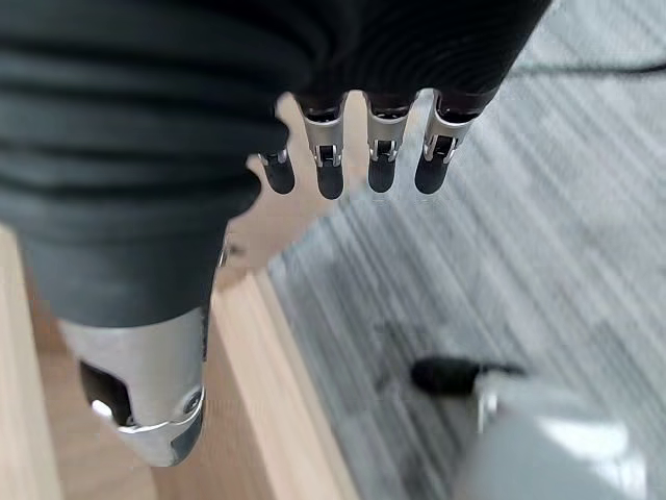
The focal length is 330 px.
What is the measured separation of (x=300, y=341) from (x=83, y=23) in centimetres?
68.3

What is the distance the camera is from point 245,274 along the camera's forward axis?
0.676m

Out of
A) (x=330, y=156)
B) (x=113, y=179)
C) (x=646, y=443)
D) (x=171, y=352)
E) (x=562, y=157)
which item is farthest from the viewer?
(x=562, y=157)

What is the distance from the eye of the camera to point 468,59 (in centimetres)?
7.7

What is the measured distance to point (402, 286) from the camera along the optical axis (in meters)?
0.642

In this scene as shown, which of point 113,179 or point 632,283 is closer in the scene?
point 113,179

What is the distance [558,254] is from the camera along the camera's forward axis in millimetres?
564

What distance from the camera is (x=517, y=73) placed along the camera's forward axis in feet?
2.107

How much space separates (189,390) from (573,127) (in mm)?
763

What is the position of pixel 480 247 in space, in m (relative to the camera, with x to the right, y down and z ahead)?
(0.302, -0.032, 0.608)

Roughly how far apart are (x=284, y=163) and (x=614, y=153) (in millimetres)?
675

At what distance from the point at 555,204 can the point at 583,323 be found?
0.675 ft

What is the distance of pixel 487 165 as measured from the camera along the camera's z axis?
0.630 m

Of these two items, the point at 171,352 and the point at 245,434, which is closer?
the point at 171,352

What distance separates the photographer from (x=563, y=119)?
0.601 meters

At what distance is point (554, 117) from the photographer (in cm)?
60.7

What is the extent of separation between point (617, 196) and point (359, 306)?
47.6cm

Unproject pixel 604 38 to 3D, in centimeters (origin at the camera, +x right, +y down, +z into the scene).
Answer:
(53.5, -42.0, 60.2)

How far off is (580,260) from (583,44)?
416 mm

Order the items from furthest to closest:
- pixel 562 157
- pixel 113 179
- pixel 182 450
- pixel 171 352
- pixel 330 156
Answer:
pixel 562 157 → pixel 330 156 → pixel 182 450 → pixel 171 352 → pixel 113 179

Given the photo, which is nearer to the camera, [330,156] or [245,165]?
[245,165]

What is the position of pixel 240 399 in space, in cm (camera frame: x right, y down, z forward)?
(-14.5, 26.0, 63.7)

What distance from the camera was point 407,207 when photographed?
0.667 m
